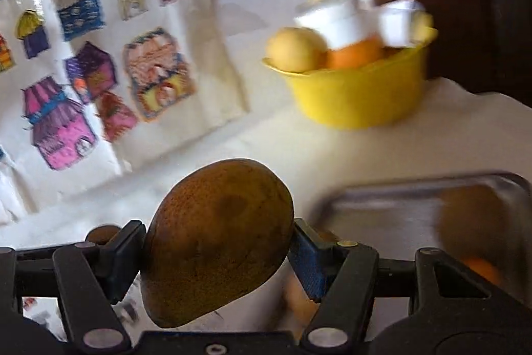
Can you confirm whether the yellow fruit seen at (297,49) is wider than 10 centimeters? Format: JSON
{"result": false}
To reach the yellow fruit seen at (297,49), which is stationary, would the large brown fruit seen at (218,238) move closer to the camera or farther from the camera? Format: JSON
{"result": "farther"}
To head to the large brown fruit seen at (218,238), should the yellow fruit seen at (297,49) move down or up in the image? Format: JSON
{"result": "down"}
